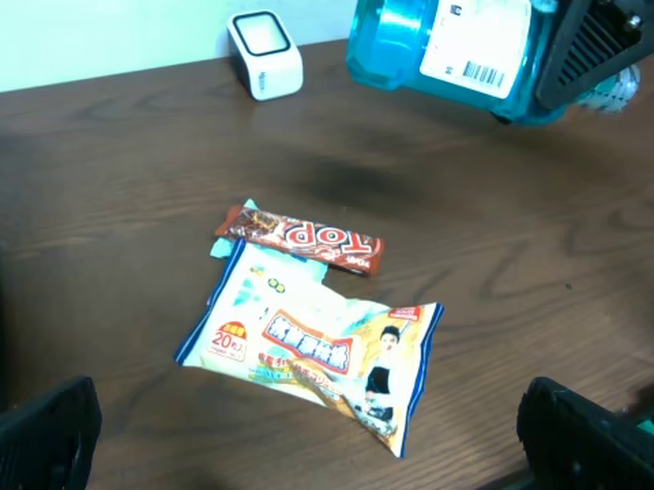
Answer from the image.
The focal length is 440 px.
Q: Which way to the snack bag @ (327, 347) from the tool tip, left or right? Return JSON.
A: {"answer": "right"}
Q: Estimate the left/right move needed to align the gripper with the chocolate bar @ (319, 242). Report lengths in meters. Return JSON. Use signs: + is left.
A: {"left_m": -0.014}
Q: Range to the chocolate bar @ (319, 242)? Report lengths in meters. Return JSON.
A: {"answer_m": 0.477}
